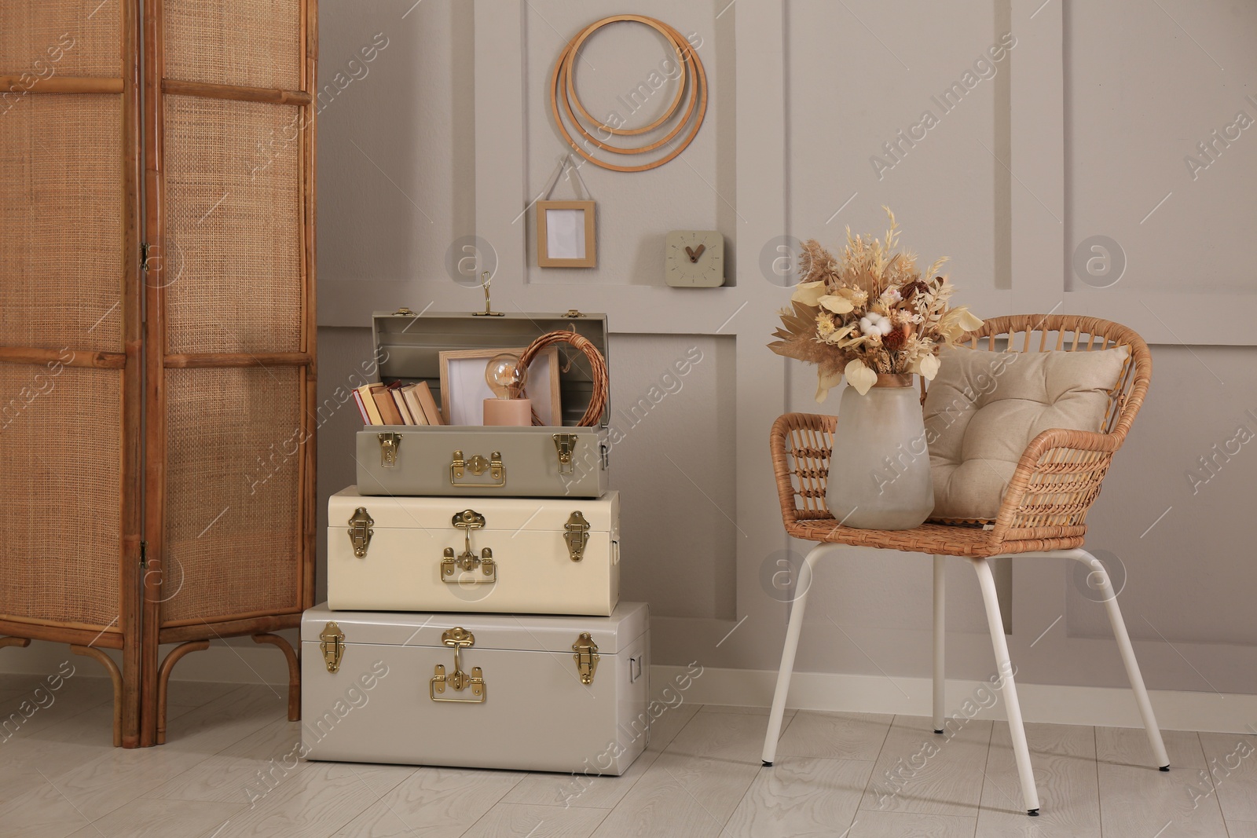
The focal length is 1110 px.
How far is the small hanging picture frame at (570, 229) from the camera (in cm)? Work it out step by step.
Edge pixels: (565, 200), (565, 267)
Actual span ≈ 16.6 cm
Apparent span = 267 − 200 = 67 px
Depth = focal length × actual span ÷ apparent span = 1110 × 16.6 ÷ 67 = 275.0 cm
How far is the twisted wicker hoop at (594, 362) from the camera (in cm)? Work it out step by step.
Edge pixels: (522, 352), (607, 397)
Actual span ≈ 20.0 cm
Apparent span = √((607 − 522)² + (397 − 352)²) = 96 px
Depth = focal length × actual span ÷ apparent span = 1110 × 20.0 ÷ 96 = 231.2 cm
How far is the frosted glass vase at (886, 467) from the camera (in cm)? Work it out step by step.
Edge pixels: (878, 385), (878, 529)
Actual span ≈ 27.2 cm
Apparent span = 529 − 385 = 144 px
Depth = focal length × actual span ÷ apparent span = 1110 × 27.2 ÷ 144 = 209.7 cm
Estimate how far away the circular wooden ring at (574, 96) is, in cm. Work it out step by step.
Edge pixels: (625, 14), (625, 134)
Actual span ≈ 29.3 cm
Apparent span = 134 − 14 = 120 px
Depth = focal length × actual span ÷ apparent span = 1110 × 29.3 ÷ 120 = 271.0 cm
